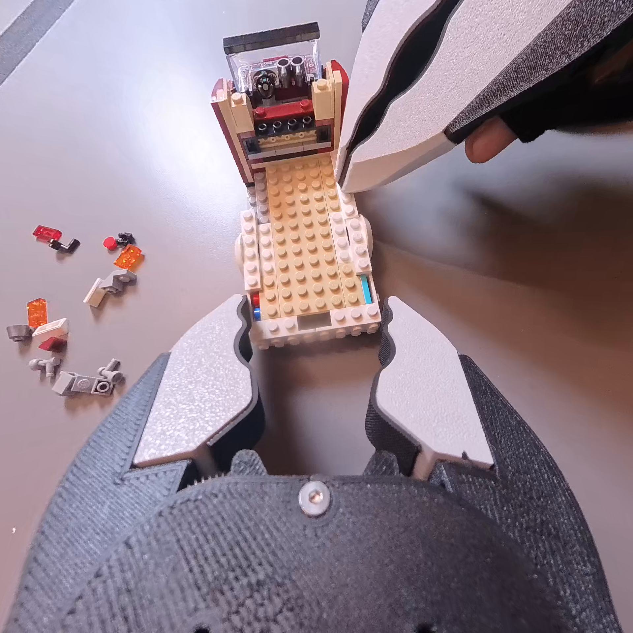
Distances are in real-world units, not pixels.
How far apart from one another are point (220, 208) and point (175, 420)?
151mm

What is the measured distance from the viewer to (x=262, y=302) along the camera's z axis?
13.4 cm

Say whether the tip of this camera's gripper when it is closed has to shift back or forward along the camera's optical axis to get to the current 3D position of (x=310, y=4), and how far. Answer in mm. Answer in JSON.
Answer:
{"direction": "forward", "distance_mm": 97}

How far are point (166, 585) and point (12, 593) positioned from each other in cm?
16.1

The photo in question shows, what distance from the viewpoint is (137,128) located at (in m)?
0.207

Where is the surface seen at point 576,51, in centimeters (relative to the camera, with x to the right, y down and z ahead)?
(6.9, -7.1, 7.1)

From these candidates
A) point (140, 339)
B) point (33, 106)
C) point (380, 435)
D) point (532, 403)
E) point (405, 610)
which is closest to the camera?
point (405, 610)

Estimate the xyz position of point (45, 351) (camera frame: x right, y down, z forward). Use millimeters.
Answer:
(-156, 20, 154)

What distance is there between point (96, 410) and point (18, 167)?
8.08 inches

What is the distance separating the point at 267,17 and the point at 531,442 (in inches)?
14.20

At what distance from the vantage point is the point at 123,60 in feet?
0.769

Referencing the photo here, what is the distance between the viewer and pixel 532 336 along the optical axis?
138 millimetres

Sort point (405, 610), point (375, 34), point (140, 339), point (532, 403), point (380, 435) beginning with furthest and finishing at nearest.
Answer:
point (140, 339) > point (532, 403) > point (375, 34) > point (380, 435) > point (405, 610)

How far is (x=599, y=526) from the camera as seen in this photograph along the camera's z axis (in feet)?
0.367

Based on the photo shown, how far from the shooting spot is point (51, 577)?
43 mm

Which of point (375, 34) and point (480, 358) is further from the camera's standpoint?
point (480, 358)

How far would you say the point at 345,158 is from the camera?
13.1 cm

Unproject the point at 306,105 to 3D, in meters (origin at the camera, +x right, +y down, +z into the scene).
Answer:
(-0.005, -0.111, 0.140)

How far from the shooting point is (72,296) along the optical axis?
16.4 centimetres

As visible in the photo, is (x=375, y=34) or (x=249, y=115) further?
(x=249, y=115)

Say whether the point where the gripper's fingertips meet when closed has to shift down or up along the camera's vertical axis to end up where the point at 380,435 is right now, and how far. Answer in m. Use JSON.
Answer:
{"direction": "down", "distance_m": 0.041}

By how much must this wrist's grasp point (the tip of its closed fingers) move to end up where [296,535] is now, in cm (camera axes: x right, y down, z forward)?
(-0.3, 4.6, -9.9)

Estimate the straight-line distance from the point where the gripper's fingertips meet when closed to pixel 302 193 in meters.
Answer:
0.061

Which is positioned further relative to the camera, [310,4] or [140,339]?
[310,4]

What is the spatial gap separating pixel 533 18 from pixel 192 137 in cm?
20.5

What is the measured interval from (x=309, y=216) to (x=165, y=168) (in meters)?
0.124

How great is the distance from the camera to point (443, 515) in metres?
0.048
